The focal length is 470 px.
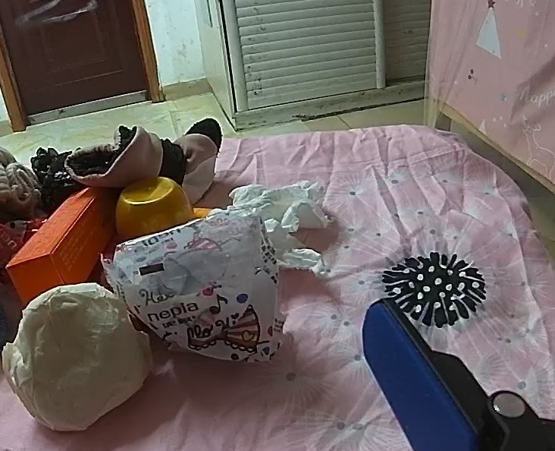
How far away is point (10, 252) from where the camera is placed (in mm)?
198

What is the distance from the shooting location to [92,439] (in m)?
0.15

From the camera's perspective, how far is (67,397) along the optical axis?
0.486 feet

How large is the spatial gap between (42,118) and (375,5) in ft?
6.25

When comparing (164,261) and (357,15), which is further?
(357,15)

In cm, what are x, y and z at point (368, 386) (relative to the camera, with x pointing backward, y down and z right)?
(-17.6, 6.3, 3.8)

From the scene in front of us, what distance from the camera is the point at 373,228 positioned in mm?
258

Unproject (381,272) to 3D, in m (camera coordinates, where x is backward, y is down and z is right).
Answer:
(-0.229, 0.024, 0.053)

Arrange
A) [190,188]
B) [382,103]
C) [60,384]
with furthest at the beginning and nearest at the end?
[382,103] > [190,188] > [60,384]

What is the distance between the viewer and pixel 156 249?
0.16 meters

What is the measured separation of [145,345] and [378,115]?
214.2cm

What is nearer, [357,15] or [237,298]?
[237,298]

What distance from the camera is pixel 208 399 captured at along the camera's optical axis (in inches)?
6.79

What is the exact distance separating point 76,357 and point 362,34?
7.083 feet

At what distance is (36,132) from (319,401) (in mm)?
2530

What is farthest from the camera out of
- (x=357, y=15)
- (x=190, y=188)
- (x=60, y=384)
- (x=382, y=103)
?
(x=382, y=103)

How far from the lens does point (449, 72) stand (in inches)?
60.85

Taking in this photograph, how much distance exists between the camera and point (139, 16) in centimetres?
219.9

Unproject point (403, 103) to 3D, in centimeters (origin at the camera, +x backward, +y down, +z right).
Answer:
(-225.0, -58.9, 65.9)

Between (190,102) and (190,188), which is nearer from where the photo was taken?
(190,188)

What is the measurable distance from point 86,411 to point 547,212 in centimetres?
158.8

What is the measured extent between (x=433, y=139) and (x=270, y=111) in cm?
186.0

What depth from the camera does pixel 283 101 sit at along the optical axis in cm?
210.9
